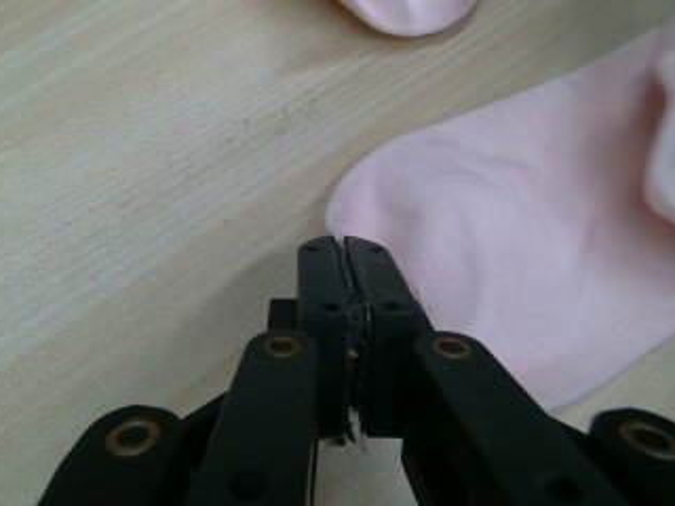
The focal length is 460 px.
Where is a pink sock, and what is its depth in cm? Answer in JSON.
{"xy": [551, 207], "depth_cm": 12.5}
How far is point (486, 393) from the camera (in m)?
0.061
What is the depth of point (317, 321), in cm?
7.5
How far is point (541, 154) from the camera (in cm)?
13.1
